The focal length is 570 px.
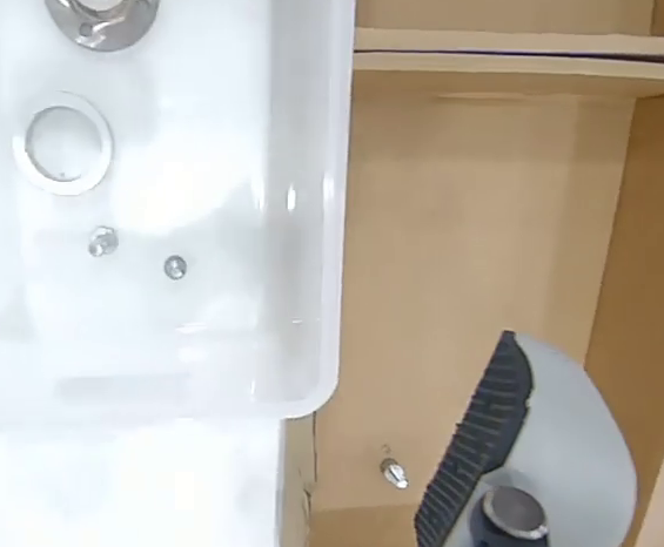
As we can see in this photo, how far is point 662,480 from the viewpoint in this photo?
0.361 metres

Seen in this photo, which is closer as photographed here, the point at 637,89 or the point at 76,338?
the point at 76,338

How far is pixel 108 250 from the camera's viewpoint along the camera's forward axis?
11.79 inches

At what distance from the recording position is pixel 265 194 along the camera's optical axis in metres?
0.317

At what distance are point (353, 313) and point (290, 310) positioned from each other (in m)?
0.060

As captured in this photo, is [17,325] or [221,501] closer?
[17,325]

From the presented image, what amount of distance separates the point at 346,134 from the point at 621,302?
0.239 metres

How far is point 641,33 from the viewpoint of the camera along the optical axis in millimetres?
365

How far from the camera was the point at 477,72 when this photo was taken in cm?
27.3

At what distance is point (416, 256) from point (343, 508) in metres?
0.175

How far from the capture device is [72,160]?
0.944 ft

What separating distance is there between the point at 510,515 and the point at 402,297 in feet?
0.897

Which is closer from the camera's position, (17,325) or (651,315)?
(17,325)

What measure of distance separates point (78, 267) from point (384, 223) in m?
0.176

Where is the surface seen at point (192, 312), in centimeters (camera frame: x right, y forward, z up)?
(-8.4, 32.0, -2.2)

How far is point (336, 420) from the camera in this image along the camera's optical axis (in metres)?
0.359

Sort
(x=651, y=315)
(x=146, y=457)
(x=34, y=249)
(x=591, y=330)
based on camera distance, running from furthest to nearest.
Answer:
(x=591, y=330) → (x=651, y=315) → (x=146, y=457) → (x=34, y=249)

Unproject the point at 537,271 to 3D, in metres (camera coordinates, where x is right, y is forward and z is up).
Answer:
(0.123, 0.379, 0.000)

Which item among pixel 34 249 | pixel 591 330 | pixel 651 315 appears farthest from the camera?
pixel 591 330

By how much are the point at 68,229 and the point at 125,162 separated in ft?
0.156

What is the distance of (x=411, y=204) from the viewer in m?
0.347

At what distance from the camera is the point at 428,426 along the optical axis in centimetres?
38.0

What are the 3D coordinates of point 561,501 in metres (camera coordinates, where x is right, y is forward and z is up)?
(0.036, 0.092, -0.036)
